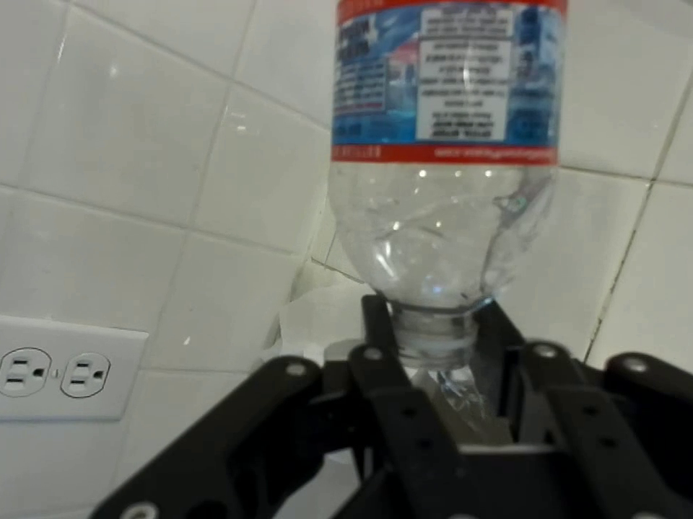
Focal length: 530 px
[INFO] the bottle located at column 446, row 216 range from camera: 14 cm.
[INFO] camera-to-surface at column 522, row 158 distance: 13 cm.
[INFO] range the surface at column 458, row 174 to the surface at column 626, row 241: 18 cm.
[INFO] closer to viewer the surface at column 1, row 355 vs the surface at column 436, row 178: The surface at column 436, row 178.
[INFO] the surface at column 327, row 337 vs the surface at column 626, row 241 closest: The surface at column 626, row 241.
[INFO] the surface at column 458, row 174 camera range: 13 cm.
